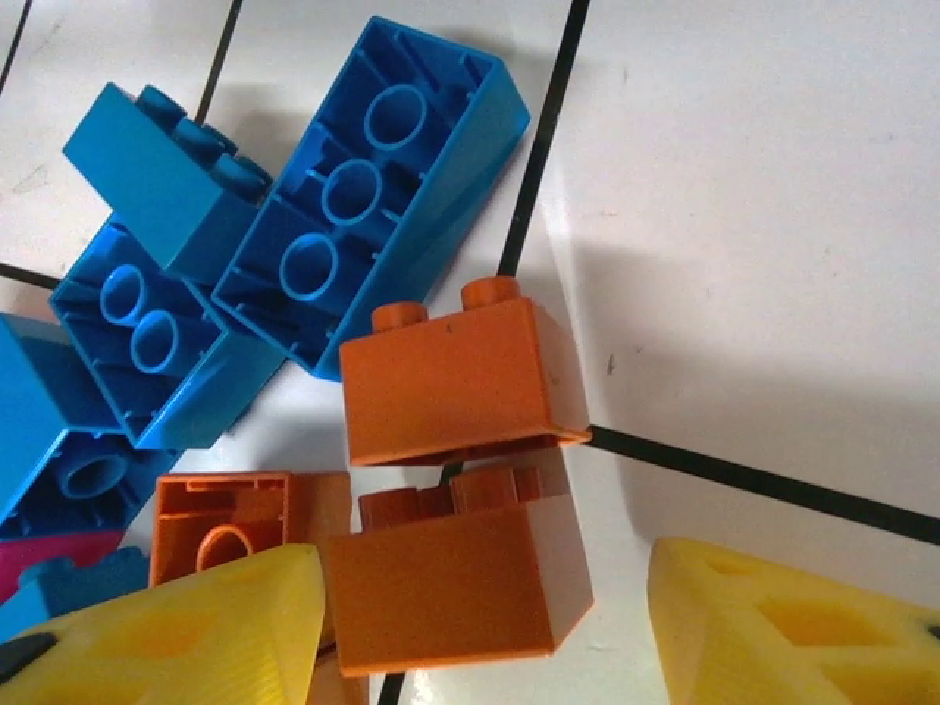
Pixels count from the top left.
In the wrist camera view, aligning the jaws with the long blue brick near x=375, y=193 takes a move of 0.8 inches to the left and 2.0 inches up.
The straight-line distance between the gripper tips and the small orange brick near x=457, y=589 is 0.6 inches.
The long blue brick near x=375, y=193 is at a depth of 4.3 inches.
